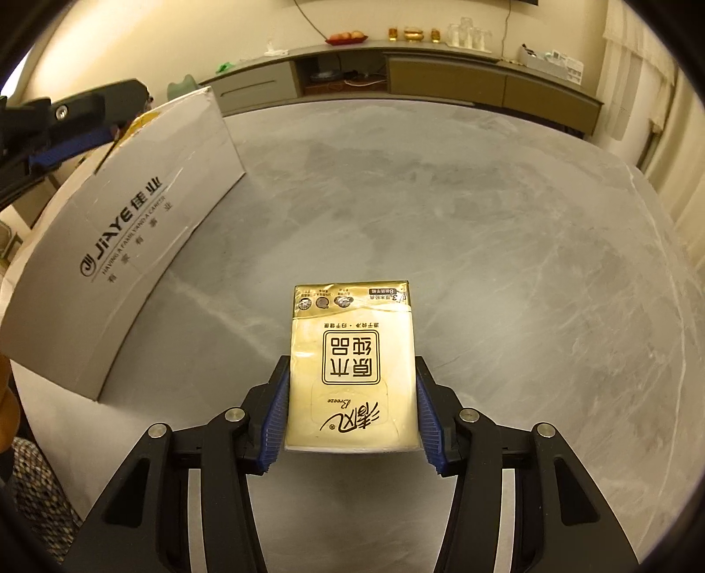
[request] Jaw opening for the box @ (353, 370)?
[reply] 0.050m
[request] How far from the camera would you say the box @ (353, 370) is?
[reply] 0.104m
